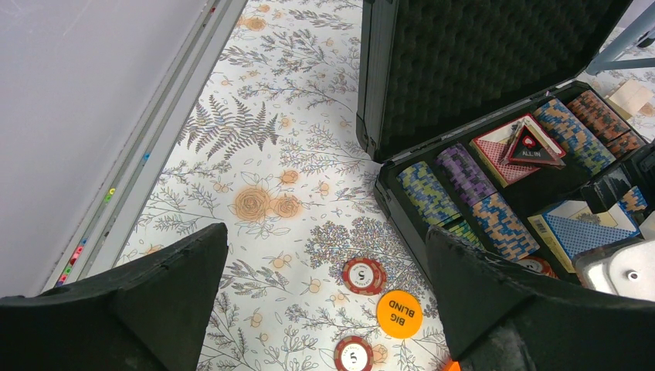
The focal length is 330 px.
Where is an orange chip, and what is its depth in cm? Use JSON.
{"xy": [398, 313], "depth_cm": 35.1}
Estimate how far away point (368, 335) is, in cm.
34.3
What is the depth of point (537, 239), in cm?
34.5
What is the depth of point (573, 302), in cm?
6.3
